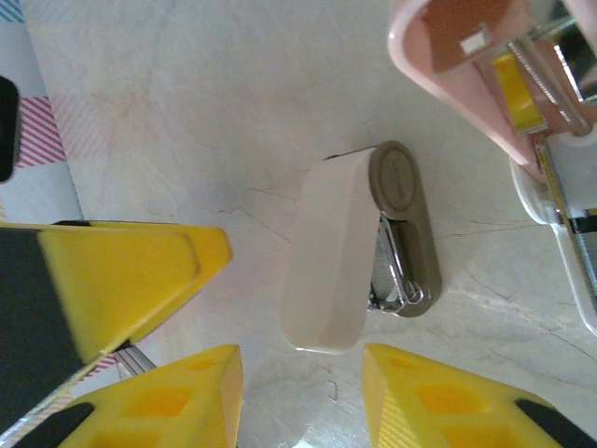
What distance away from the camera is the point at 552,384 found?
11.5 cm

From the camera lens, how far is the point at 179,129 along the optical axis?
0.236 meters

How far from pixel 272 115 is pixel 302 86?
23 millimetres

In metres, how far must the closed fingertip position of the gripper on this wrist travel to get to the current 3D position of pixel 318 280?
0.029

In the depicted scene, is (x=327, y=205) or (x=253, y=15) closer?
(x=327, y=205)

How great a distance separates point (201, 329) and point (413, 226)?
0.236 meters

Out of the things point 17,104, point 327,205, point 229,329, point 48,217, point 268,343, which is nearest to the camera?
point 327,205

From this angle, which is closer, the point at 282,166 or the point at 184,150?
the point at 282,166

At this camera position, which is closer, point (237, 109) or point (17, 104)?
point (17, 104)

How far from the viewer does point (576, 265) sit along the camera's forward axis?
0.087 meters

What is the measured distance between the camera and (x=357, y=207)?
11.1 centimetres

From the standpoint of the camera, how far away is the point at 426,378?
0.232ft

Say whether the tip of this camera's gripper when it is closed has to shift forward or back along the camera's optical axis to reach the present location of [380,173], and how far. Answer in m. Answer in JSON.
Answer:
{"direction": "forward", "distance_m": 0.020}

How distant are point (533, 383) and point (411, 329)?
4.4cm

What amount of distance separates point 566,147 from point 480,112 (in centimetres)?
2.7

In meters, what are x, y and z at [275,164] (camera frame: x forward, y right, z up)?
(0.179, -0.009, 0.029)

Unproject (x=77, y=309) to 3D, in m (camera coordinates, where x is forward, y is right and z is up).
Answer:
(0.090, -0.054, -0.021)

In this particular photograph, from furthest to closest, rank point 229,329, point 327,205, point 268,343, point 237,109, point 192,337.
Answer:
point 192,337 > point 229,329 > point 268,343 > point 237,109 > point 327,205

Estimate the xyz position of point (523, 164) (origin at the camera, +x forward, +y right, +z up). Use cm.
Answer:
(8.0, 5.1, 1.3)

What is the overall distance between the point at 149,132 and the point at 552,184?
10.04 inches

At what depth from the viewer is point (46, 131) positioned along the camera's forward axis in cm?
49.7

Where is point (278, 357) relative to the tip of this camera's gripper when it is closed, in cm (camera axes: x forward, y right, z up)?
(13.9, -1.1, -4.8)

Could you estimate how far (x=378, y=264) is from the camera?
5.12 inches

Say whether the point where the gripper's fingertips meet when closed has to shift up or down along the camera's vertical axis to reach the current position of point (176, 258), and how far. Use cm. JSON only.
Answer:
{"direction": "up", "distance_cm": 2.5}

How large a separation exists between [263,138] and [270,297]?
0.306ft

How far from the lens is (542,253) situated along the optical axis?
107mm

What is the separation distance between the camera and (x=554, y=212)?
0.085 metres
